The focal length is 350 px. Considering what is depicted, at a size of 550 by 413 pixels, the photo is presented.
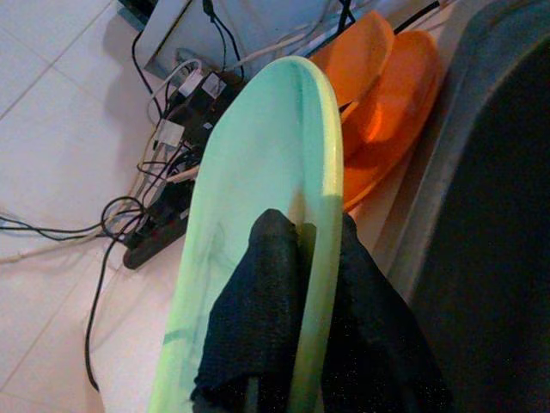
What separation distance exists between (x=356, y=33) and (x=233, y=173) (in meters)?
0.226

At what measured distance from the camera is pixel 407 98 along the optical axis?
29.2cm

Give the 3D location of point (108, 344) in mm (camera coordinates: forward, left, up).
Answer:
(541, 262, -225)

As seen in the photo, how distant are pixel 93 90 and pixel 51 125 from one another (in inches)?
4.27

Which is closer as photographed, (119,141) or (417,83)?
(417,83)

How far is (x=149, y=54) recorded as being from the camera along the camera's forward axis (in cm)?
72.7

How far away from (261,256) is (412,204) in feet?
0.654

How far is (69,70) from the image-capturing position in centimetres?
69.7

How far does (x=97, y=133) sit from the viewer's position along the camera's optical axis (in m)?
0.721

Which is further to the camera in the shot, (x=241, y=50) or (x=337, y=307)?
(x=241, y=50)

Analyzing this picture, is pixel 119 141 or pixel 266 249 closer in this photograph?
pixel 266 249

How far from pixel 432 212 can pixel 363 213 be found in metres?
0.054

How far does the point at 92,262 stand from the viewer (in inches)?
27.29

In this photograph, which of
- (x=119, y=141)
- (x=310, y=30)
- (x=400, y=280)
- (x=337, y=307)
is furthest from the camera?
(x=119, y=141)

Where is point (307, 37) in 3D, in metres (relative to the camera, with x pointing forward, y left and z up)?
(0.481, -0.045, 0.229)

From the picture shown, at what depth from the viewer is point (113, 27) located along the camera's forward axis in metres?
0.736

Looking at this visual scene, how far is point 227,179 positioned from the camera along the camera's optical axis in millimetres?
206

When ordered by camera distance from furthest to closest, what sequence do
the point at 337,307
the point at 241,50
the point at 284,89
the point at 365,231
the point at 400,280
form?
the point at 241,50 > the point at 365,231 > the point at 400,280 > the point at 284,89 > the point at 337,307

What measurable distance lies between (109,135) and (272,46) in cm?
41.3

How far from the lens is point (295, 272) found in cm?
6.8

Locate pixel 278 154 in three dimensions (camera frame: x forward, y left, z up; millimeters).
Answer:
(153, -1, 21)

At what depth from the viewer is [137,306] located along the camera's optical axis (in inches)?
21.30

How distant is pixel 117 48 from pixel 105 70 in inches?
2.18
